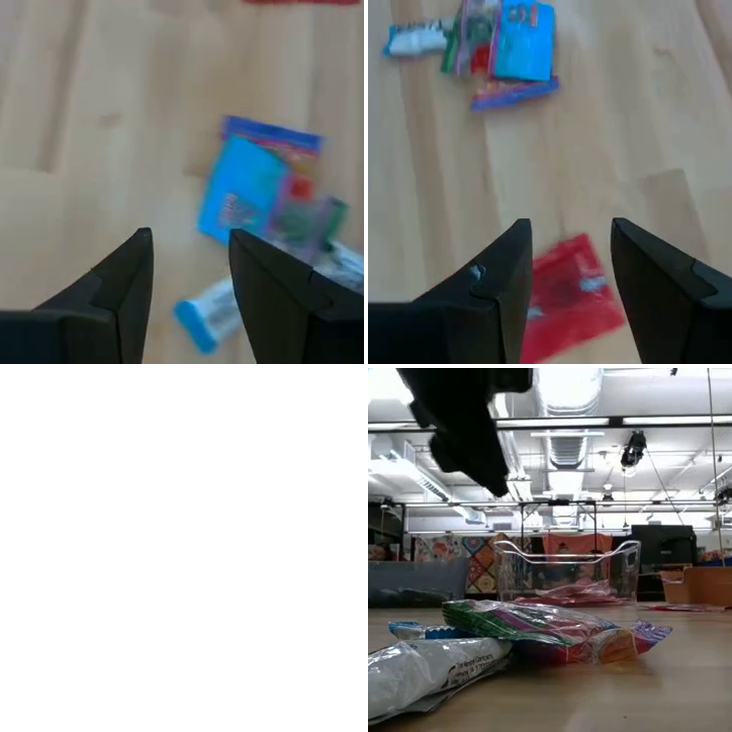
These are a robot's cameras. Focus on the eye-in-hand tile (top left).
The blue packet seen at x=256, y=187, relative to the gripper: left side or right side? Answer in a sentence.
The side of the gripper that the blue packet seen at x=256, y=187 is on is the right.
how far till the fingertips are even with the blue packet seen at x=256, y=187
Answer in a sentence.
The blue packet seen at x=256, y=187 lies ahead of the gripper tips, along the gripper axis, by 10.4 cm.
